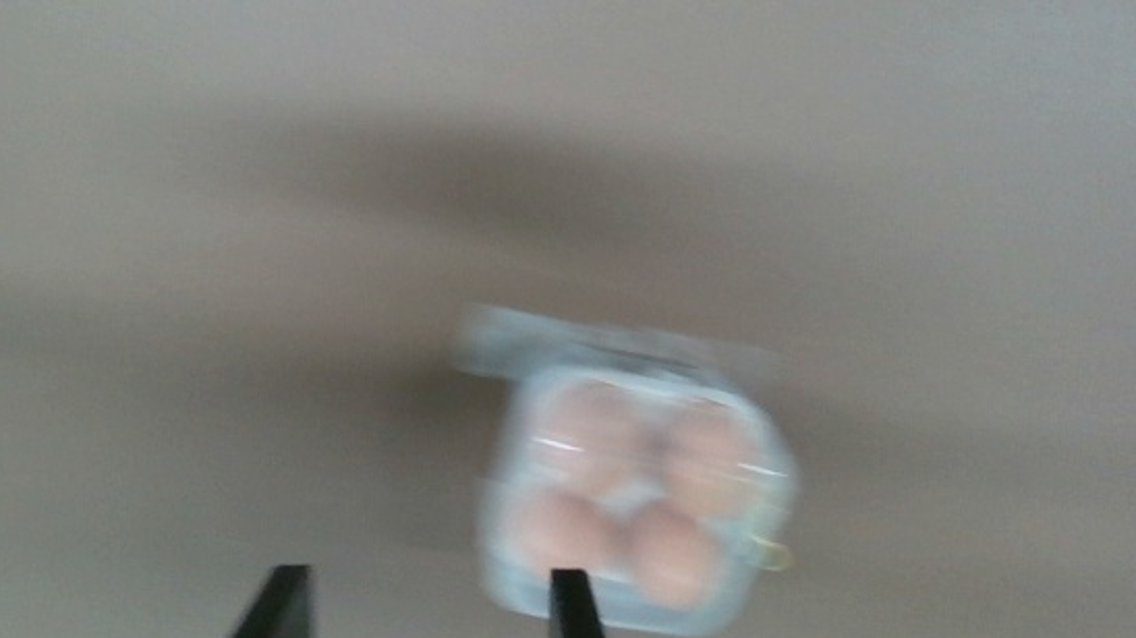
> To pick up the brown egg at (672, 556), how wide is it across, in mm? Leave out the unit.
43
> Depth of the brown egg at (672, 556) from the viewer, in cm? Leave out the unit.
34.0
